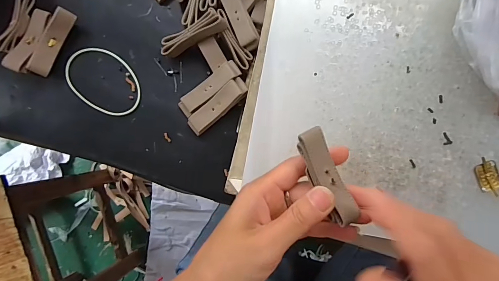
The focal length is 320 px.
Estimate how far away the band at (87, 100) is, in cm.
32.1
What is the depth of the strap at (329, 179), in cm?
21.8
